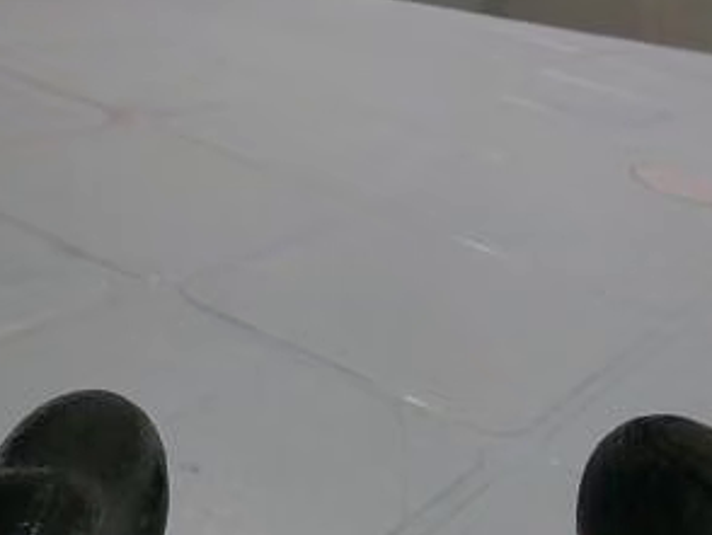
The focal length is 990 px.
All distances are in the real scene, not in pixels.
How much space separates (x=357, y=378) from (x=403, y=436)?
2.7 centimetres

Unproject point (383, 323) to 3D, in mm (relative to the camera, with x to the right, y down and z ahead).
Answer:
(8, 17, 294)

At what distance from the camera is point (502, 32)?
0.80 m

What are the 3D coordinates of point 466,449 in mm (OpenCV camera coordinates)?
(27, 44, 241)

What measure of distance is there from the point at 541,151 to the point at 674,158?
0.285 feet

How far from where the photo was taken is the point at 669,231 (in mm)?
429

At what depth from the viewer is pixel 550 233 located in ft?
1.30

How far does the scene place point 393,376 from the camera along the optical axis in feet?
0.88

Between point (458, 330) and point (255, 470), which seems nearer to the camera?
point (255, 470)

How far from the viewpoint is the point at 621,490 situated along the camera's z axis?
9.7cm

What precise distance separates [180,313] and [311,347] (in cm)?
3.8

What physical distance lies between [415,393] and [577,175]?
0.814 ft

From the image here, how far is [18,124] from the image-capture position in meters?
0.39

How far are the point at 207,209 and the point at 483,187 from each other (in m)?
0.14

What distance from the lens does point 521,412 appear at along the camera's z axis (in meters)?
0.26

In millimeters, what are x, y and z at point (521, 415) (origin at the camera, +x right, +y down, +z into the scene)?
(44, 39, 261)

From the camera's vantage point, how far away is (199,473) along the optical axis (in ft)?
0.69

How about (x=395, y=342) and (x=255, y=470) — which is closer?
(x=255, y=470)

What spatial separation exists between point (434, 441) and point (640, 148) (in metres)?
0.35

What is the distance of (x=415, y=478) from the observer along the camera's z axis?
0.23 meters
